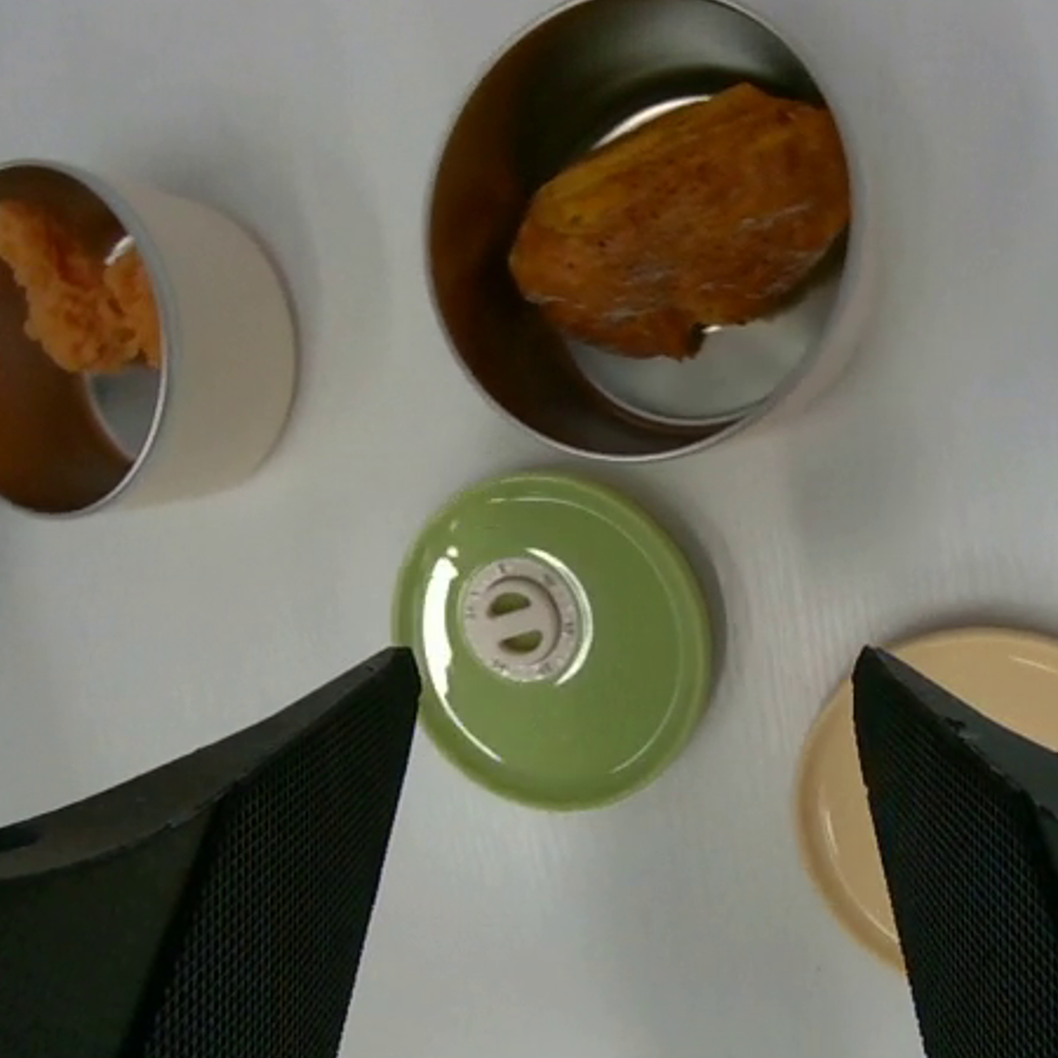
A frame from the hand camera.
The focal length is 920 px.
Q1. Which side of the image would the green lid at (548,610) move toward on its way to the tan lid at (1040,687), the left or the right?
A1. right

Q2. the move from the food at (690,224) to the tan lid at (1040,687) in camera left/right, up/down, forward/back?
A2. 10.0 cm right, 12.1 cm down and 2.9 cm forward

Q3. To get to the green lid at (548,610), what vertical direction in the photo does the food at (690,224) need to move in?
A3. down

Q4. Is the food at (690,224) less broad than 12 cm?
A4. yes

